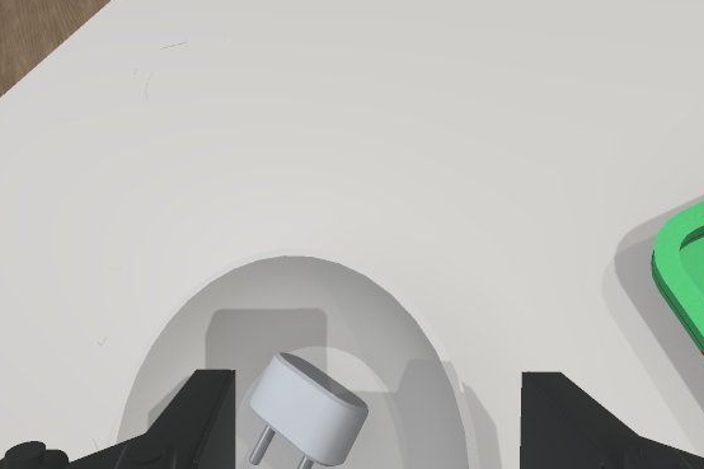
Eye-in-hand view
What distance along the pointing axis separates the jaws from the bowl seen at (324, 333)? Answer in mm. Roughly 118 mm
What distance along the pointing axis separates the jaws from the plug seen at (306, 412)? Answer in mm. Roughly 85 mm
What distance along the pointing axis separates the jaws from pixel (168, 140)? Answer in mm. Roughly 218 mm
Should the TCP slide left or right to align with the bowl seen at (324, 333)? Left
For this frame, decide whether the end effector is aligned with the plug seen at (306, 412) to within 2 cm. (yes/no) No
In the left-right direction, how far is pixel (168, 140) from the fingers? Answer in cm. Left 10 cm
